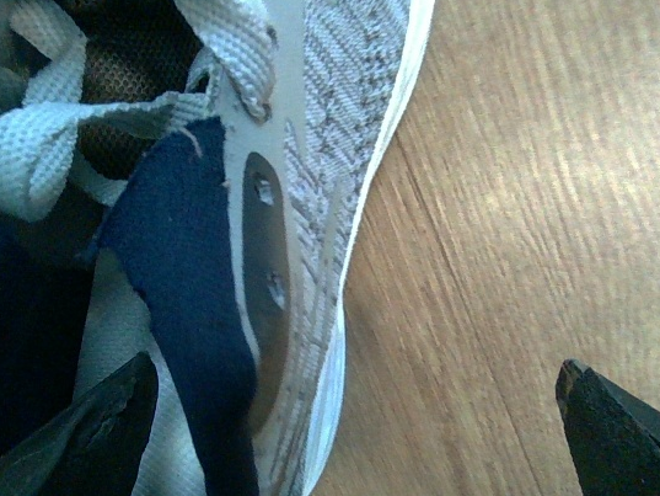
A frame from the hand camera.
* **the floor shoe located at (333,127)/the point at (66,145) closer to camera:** point at (66,145)
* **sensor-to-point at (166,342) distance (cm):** 7.4
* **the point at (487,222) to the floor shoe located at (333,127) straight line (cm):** 7.6
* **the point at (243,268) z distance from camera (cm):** 7.5
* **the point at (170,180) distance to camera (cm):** 7.4
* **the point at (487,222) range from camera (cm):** 16.9
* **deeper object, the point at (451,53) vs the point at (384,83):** point at (451,53)
